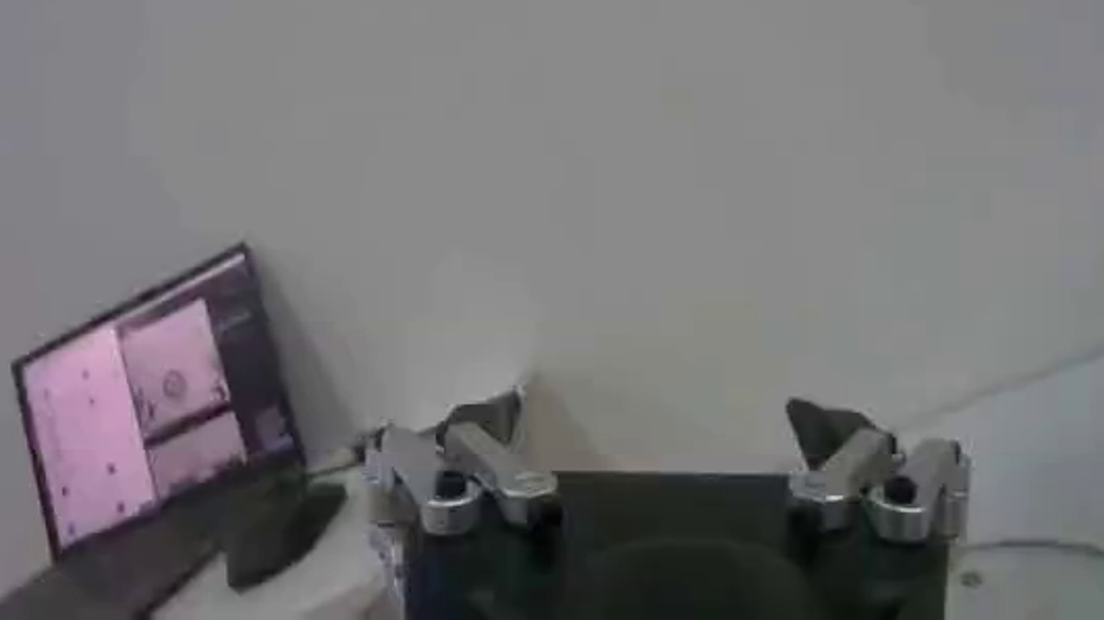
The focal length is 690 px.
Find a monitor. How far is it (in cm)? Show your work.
Location: (154, 403)
Edge pixels: (115, 309), (185, 491)
Size in the image = √((185 - 115)² + (491 - 309)²) = 195 px
True size ≈ 23.4 cm
Depth = focal length · true size / size in the image = 690 · 23.4 / 195 = 82.8 cm
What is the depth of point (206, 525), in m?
0.668
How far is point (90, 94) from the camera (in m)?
0.779
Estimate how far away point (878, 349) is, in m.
0.670
